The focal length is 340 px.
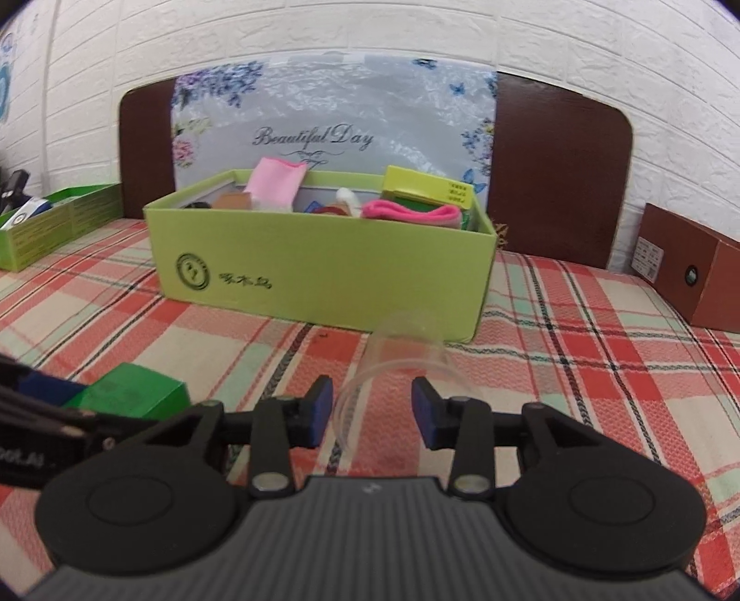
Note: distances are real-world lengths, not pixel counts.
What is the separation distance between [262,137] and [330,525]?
502 millimetres

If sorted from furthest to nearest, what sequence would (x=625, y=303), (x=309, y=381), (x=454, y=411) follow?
(x=625, y=303) → (x=309, y=381) → (x=454, y=411)

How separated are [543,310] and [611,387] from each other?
0.113 metres

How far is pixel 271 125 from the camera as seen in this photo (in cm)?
43.2

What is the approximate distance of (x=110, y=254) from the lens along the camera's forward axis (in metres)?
0.374

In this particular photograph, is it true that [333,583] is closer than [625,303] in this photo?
Yes

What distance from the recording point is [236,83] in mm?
408

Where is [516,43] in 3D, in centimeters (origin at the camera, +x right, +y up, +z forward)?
(20.1, 35.2, 34.2)

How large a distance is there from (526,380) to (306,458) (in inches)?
6.23

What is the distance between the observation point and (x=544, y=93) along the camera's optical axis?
13.85 inches

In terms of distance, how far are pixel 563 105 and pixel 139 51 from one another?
0.732 metres

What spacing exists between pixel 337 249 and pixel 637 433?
0.251 metres

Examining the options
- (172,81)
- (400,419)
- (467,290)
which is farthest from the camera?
(172,81)

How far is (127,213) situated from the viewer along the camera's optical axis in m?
0.547

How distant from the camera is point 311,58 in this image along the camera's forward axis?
0.385m

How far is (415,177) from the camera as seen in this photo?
0.790 feet

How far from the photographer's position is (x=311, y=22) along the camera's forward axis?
37.4cm

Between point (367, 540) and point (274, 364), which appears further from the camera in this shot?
point (274, 364)

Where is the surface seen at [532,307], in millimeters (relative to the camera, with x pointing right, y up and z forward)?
(160, -8, 315)

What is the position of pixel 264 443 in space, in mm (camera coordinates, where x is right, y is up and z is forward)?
(-24, -33, 70)

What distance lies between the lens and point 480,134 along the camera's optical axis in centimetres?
39.5

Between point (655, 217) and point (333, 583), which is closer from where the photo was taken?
point (333, 583)

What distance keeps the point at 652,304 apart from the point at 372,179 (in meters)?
0.379
